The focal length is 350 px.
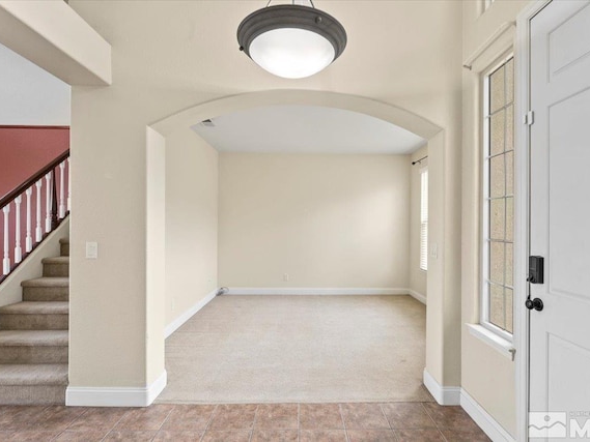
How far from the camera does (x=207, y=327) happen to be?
15.8ft

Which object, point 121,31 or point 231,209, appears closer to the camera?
point 121,31

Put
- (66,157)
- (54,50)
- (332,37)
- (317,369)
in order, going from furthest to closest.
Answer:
(66,157), (317,369), (54,50), (332,37)

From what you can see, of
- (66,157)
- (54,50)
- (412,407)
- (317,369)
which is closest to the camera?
(54,50)

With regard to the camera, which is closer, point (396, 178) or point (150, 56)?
point (150, 56)

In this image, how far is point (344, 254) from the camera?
7031 millimetres

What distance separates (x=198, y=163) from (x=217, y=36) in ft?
10.4

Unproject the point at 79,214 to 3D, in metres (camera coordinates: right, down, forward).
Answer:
(-1.67, -0.05, 2.76)

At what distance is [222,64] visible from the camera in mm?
2724

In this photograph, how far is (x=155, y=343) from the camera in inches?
114

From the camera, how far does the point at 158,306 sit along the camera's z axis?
2.95 meters

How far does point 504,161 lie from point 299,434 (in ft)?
7.44

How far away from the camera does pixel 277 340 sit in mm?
4300

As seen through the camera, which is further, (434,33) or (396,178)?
(396,178)

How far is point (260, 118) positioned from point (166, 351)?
10.3 ft

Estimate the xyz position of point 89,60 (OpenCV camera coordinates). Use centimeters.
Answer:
(-143, -112, 249)

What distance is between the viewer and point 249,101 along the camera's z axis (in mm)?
2837

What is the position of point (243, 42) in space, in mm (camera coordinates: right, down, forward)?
(-248, -857, 1697)

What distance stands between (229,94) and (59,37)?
42.8 inches

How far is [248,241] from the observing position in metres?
7.05

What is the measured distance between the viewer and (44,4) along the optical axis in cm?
207

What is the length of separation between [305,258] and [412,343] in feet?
10.5

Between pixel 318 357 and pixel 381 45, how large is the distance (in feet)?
9.89
